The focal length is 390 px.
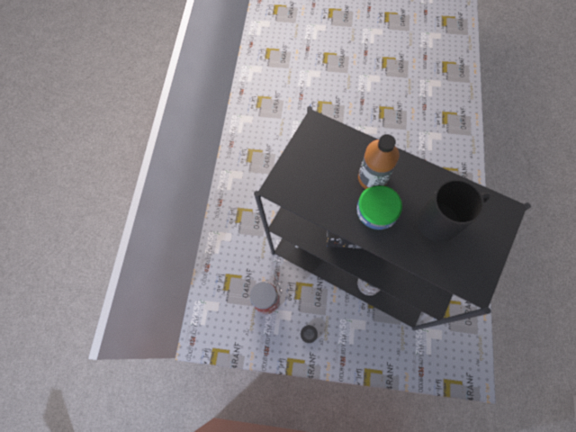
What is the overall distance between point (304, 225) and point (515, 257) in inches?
63.16

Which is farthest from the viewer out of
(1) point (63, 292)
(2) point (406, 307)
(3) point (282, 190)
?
(1) point (63, 292)

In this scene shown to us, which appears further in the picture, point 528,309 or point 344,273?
point 528,309

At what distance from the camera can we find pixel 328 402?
1.919 m

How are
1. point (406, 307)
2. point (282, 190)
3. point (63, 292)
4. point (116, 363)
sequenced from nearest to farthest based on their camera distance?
point (282, 190), point (406, 307), point (116, 363), point (63, 292)

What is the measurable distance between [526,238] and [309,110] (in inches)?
71.88

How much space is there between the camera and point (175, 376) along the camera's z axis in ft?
6.507

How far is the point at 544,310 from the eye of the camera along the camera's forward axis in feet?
6.660

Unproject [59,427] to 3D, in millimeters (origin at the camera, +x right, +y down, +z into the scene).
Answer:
(-1117, 1038, 1923)

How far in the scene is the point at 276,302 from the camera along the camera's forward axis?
115.5cm

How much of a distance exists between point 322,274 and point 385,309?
222mm

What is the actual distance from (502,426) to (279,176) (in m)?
1.812

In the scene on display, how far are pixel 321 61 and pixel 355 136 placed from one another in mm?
828

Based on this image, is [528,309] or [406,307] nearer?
[406,307]

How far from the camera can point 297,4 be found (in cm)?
167.1

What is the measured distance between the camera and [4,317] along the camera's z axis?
211.3cm

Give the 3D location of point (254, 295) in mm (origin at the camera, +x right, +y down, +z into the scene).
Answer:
(-97, 229, 1131)

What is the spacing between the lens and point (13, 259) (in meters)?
2.220

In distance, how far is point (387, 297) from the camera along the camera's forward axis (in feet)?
4.068

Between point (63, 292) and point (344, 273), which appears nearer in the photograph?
point (344, 273)

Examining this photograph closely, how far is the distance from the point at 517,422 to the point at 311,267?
4.658 feet

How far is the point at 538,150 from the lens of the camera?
7.663ft

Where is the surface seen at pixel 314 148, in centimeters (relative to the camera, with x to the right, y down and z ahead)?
(5.8, -14.8, 85.7)
